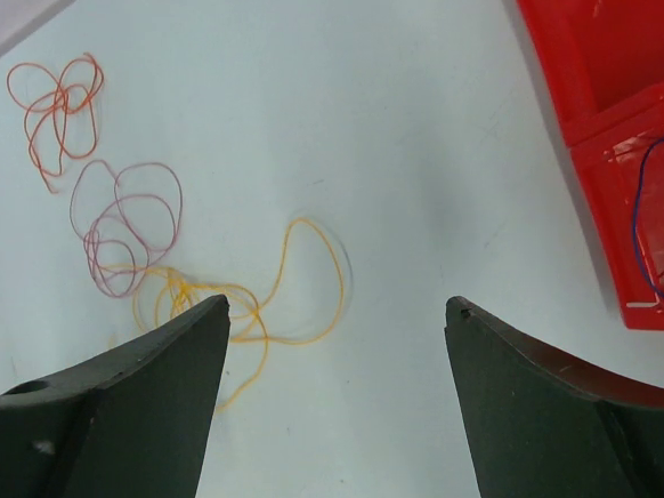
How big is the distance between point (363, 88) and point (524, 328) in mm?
230

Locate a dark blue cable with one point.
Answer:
(636, 219)

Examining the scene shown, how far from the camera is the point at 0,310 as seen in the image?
0.58 m

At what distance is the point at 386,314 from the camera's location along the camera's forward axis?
0.37m

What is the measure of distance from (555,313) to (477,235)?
3.06 inches

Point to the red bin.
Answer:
[585, 91]

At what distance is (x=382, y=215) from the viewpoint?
14.46 inches

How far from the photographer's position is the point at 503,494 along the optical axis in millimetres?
96

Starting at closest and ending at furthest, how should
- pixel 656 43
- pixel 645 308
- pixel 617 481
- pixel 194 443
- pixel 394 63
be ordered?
pixel 617 481 → pixel 194 443 → pixel 645 308 → pixel 656 43 → pixel 394 63

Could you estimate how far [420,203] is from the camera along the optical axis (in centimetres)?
35.4

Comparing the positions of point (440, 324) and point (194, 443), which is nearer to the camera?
point (194, 443)

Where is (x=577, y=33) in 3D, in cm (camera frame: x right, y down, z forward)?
(17.1, -15.0, 30.6)

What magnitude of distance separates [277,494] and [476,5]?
17.66 inches

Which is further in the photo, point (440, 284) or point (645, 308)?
point (440, 284)

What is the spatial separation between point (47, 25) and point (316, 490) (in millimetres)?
606

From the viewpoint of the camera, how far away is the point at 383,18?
0.37 metres

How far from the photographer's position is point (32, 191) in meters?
0.55

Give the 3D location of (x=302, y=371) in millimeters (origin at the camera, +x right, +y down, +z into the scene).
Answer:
(-26, 110, 398)

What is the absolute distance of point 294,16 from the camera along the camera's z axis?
0.40m

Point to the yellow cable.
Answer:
(338, 276)
